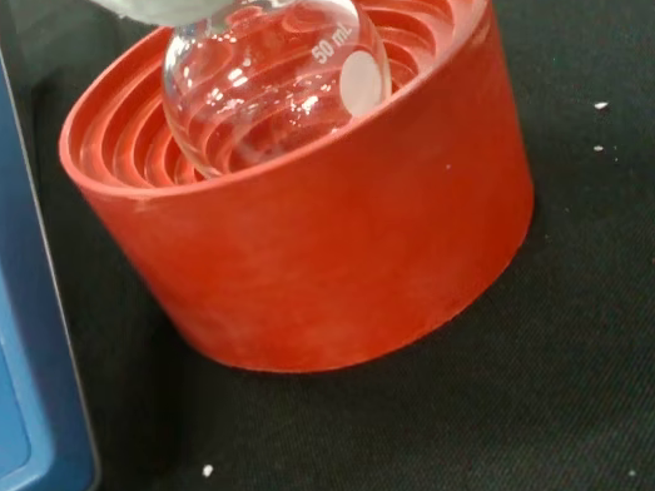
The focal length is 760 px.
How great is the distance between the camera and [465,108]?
0.445 ft

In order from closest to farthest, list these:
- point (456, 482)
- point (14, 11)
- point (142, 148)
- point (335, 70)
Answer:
point (456, 482)
point (335, 70)
point (142, 148)
point (14, 11)

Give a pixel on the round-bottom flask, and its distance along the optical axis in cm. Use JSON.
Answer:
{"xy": [273, 68], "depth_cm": 14.6}

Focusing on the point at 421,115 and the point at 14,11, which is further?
the point at 14,11

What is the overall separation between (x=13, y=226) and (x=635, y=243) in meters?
0.126

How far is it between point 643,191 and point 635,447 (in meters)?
0.063

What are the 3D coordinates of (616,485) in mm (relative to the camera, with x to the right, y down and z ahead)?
(43, 36, 117)

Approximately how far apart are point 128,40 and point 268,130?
8.52 inches

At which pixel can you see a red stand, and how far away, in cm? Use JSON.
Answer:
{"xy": [313, 221], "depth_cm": 13.0}

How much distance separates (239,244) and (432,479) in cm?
5.1

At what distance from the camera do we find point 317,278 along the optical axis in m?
0.138

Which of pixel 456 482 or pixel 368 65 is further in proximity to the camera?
pixel 368 65

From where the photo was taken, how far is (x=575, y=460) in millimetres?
122

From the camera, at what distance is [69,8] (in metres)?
0.409

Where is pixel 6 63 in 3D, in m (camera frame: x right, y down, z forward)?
(-0.103, -0.059, 0.246)

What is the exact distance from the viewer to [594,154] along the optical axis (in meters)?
0.177

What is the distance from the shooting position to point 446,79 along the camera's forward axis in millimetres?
129

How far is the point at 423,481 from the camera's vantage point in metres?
0.127

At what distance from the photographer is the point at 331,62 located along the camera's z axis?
145mm
